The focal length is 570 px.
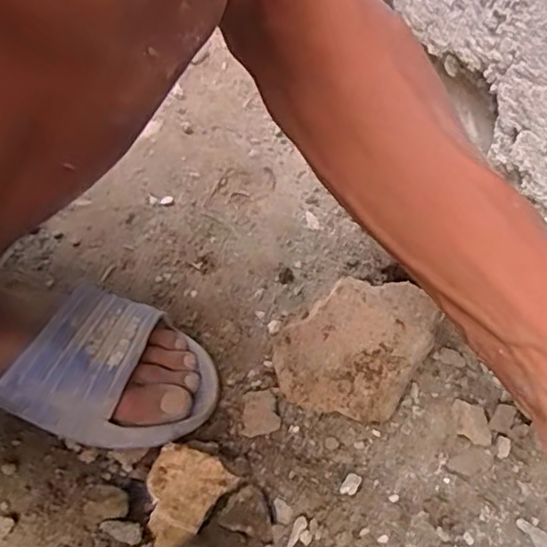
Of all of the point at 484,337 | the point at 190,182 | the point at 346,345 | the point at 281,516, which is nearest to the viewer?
the point at 484,337

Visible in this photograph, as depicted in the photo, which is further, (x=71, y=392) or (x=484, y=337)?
(x=71, y=392)

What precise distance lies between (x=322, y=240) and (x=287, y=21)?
260mm

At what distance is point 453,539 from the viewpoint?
32.7cm

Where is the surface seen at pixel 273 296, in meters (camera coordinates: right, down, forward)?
(0.003, 0.022, 0.489)

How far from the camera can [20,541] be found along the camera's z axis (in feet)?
1.271

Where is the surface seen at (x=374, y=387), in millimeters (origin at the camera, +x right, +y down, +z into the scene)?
(71, 80, 379)

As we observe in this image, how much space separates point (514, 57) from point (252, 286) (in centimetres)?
26.9

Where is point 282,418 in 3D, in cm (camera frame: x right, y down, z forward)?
(0.8, 10.8, 41.1)

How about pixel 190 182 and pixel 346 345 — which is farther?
pixel 190 182

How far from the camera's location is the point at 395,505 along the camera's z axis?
348 millimetres

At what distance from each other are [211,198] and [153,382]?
8.48 inches

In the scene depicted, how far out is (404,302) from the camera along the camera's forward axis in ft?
1.339

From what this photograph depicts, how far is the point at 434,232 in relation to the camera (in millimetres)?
244

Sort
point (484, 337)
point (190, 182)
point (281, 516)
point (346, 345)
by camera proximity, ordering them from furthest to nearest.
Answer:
point (190, 182)
point (346, 345)
point (281, 516)
point (484, 337)

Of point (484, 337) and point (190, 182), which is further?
point (190, 182)

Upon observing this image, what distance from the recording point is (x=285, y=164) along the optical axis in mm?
613

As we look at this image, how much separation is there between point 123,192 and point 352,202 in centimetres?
40.2

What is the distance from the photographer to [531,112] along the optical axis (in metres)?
0.414

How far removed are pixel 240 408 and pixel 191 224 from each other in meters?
0.209

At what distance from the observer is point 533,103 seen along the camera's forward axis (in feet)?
1.346

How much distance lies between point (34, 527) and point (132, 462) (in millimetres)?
73

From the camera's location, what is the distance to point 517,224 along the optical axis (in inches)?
8.84
